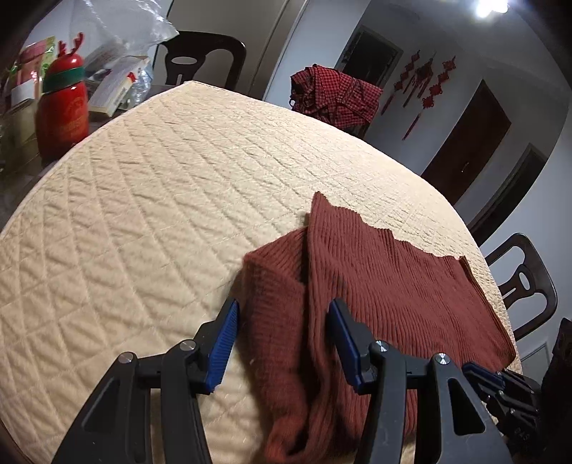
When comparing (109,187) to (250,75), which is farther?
(250,75)

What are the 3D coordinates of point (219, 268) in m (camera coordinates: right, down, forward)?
(-0.042, 0.016, 0.143)

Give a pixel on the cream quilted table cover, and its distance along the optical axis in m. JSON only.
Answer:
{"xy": [161, 214], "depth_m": 0.152}

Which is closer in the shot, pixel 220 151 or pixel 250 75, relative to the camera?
pixel 220 151

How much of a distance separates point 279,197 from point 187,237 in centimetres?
10.7

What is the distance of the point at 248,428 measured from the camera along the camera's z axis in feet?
0.274

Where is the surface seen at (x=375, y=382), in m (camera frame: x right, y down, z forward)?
(0.034, 0.051, 0.064)

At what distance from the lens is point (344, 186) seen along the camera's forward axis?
0.297m

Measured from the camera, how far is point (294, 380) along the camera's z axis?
0.100 metres

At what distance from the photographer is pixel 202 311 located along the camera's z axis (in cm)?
11.9

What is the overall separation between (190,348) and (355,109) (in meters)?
1.208

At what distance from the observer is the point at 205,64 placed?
51.9cm

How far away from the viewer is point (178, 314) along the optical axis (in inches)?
4.40

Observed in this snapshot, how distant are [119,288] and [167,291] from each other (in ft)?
0.105

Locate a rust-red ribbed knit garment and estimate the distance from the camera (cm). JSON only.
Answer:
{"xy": [393, 286], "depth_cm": 17.2}

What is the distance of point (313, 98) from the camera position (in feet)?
2.977

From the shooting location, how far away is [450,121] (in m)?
1.576

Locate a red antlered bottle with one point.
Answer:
[63,111]

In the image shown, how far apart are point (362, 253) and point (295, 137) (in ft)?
0.901

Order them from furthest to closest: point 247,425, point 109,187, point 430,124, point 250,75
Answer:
point 430,124 → point 250,75 → point 109,187 → point 247,425

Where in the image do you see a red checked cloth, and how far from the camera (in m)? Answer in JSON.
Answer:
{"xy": [333, 96], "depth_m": 0.897}
